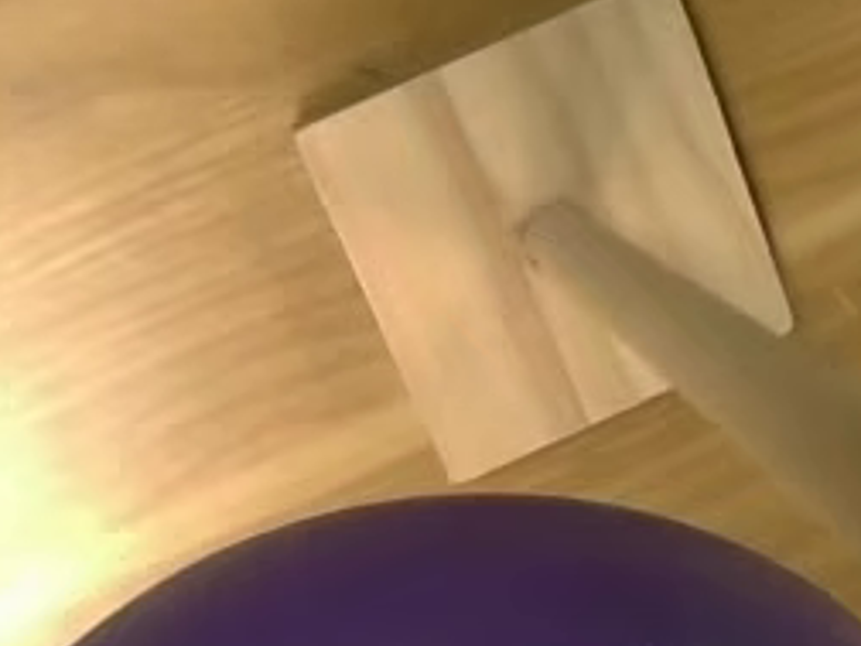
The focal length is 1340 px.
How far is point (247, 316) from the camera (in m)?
0.29
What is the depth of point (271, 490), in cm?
30.7
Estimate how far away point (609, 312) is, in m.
0.22
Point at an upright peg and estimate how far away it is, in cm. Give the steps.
Pixel: (773, 408)
Edge pixels: (731, 436), (804, 345)
Size in pixels = √((804 - 731)² + (436 - 345)²) = 117 px
Physical size ≈ 1.4 cm
Depth = focal length · physical size / size in pixels = 1340 · 1.4 / 117 = 16.0 cm
